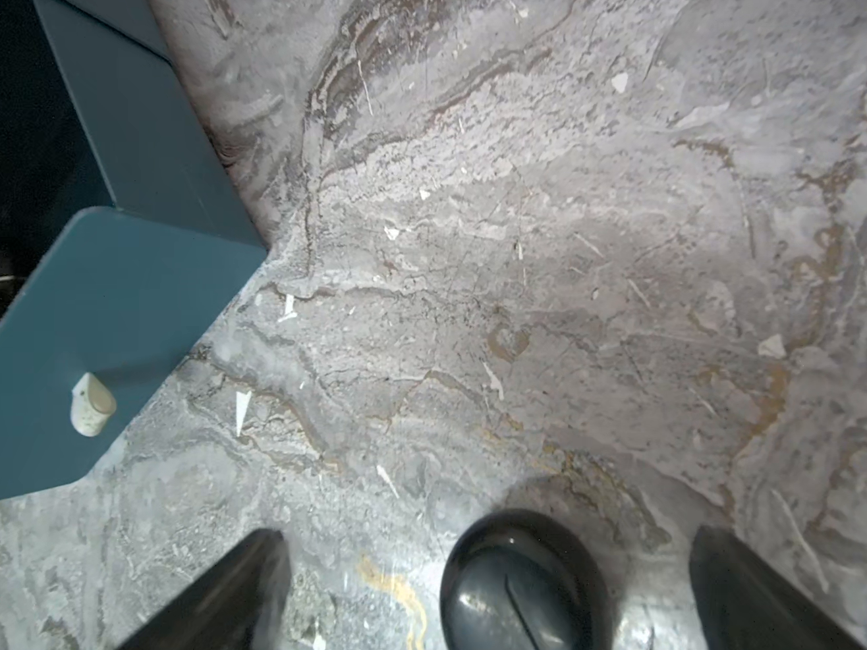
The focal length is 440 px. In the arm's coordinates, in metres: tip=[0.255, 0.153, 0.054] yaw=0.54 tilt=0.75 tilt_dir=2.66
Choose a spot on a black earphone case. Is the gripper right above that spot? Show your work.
Black earphone case: at (527, 603)
Where the gripper would land: (561, 499)
Offset right in the image ~ -0.004 m
Offset up in the image ~ -0.020 m
Image right, in the arm's axes = (cos(yaw), sin(yaw)) = (cos(0.54), sin(0.54)) = (0.858, 0.514)
Image up, in the arm's axes = (-sin(yaw), cos(yaw)) = (-0.514, 0.858)
Move = offset right * image right + offset up * image up = -0.004 * (0.858, 0.514) + (-0.020) * (-0.514, 0.858) = (0.007, -0.019) m
New position = tip + move = (0.255, 0.153) + (0.007, -0.019) = (0.262, 0.134) m
Length of the move = sqrt(0.007**2 + (-0.019)**2) = 0.02025 m
Lined up (within 0.02 m)? 0.02025 >= 0.02, so no
